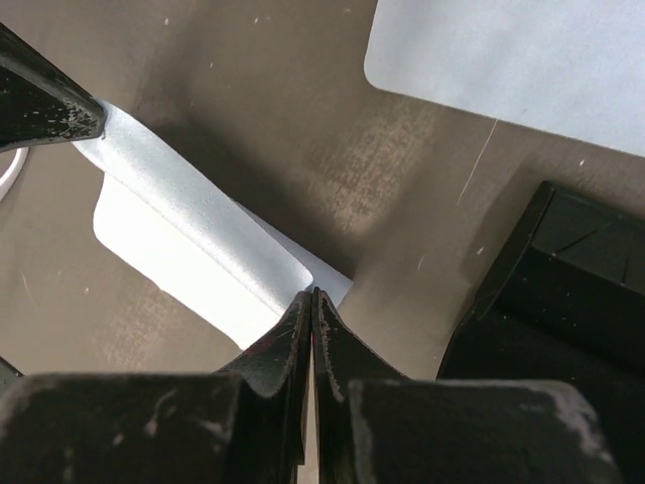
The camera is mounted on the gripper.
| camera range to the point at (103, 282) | 0.231 m. |
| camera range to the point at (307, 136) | 0.170 m. |
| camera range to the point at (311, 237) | 0.182 m. |
